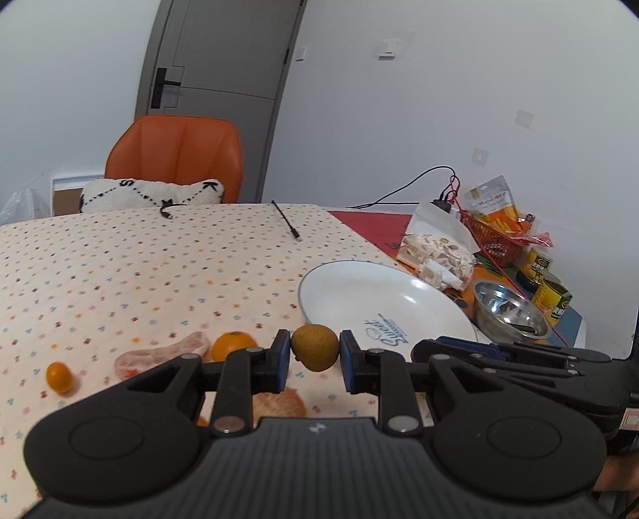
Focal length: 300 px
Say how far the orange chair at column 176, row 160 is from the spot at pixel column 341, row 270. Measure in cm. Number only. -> 80.4
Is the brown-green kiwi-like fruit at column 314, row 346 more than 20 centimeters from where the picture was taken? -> Nope.
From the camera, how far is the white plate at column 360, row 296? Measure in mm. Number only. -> 372
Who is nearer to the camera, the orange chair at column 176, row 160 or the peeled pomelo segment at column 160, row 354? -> peeled pomelo segment
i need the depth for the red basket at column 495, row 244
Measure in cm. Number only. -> 68.9
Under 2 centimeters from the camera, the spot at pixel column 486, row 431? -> Nope.
